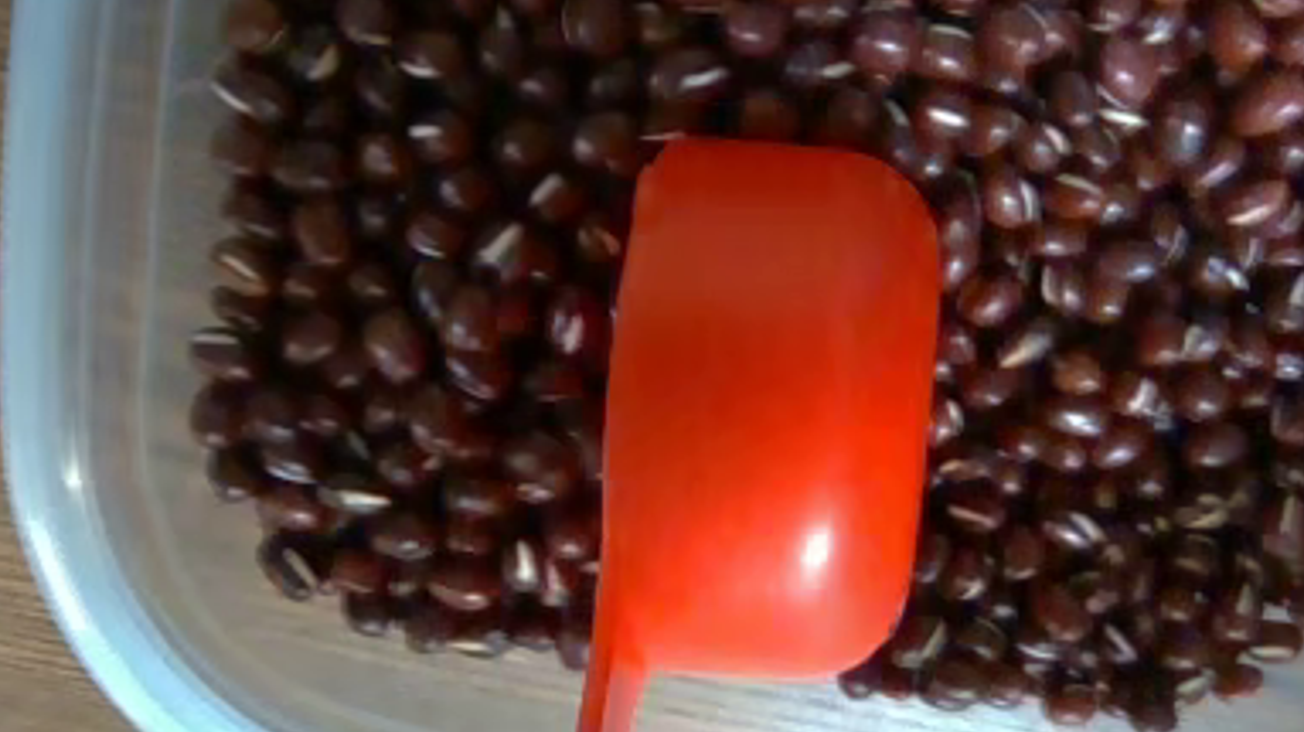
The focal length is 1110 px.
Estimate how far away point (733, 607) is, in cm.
12.4
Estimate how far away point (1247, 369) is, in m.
0.156
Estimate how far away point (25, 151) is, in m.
0.167
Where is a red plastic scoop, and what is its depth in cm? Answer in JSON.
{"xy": [771, 355], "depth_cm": 12.3}
